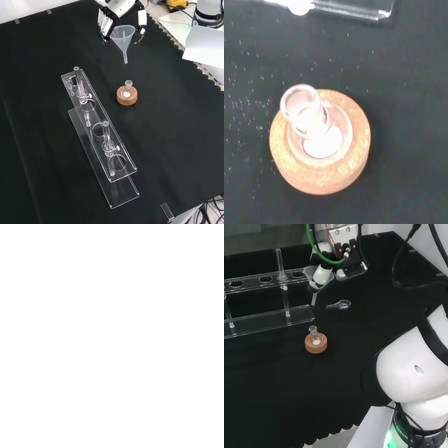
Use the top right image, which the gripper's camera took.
Query: what is distance of the spot at pixel [273, 162] to the camera
(Unit: centimeters) Leave out the unit.
Result: 36.5
Query: Judging from the image, how far is the spot at pixel [273, 162] from the spot at pixel [293, 180] in centimeters? Leave out the unit.
Result: 3.3
Query: Tell me the distance between the camera and the spot at pixel [293, 180]. (Unit: centimeters) Leave out the unit.
Result: 34.0
Query: How far away does the spot at pixel [270, 161] sit from the point where this was shot in centimeters? Leave out the unit.
Result: 36.5
